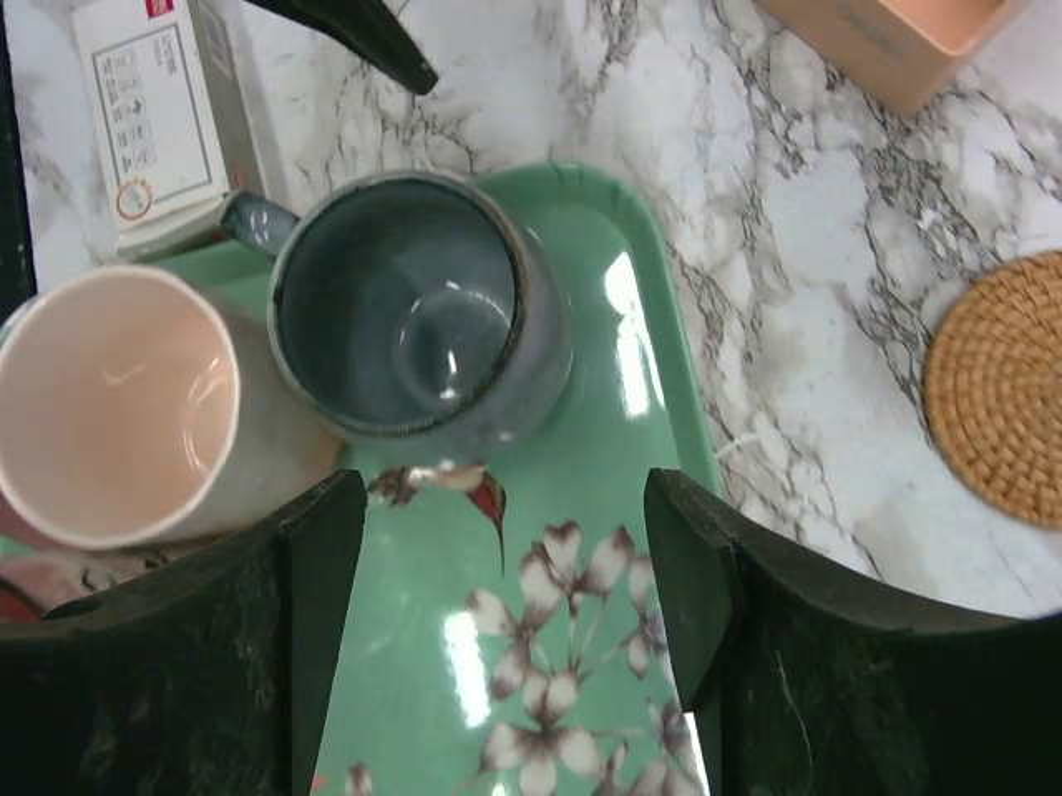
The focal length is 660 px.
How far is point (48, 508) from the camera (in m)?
0.203
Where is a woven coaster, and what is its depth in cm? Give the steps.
Position in the image: (993, 364)
Endpoints: (993, 272), (993, 504)
Size in the image = 504 - 272 = 232 px
Real size: about 8.9 cm
Depth = focal length * real size / size in the image = 660 * 8.9 / 232 = 25.3 cm
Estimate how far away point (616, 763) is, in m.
0.252
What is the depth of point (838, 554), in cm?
25.3
